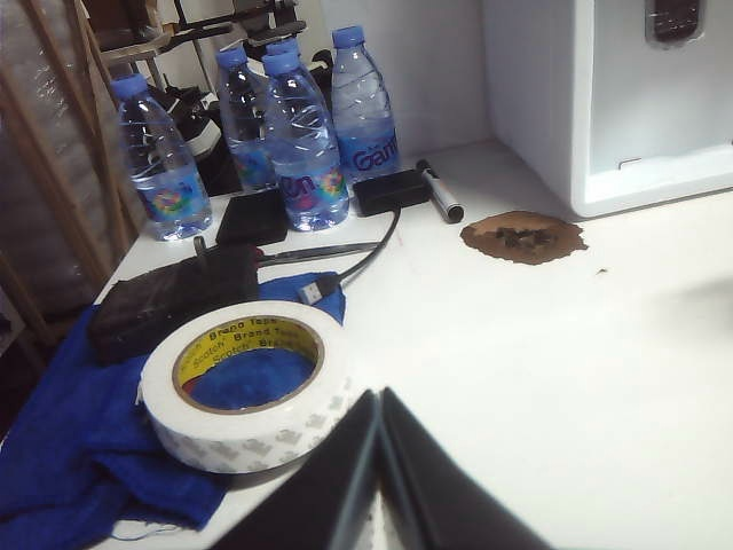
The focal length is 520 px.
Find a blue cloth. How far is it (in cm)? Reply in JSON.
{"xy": [85, 464], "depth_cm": 30.0}
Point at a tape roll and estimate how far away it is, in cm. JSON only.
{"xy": [258, 438], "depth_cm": 26.8}
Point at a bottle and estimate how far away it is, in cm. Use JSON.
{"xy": [162, 165], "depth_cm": 54.6}
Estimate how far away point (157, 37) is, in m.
3.561
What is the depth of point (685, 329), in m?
0.329
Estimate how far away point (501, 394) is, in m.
0.319
